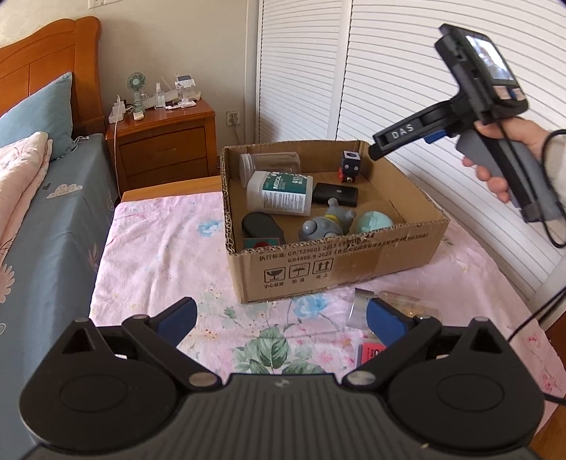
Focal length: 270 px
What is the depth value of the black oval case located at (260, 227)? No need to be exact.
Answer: Around 32 centimeters
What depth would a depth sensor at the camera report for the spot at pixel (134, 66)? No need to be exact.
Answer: Around 101 centimeters
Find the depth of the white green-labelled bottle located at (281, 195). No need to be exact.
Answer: Around 33 centimeters
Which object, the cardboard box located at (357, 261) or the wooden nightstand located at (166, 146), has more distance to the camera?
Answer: The wooden nightstand
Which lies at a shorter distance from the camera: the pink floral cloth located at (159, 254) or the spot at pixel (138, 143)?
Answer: The pink floral cloth located at (159, 254)
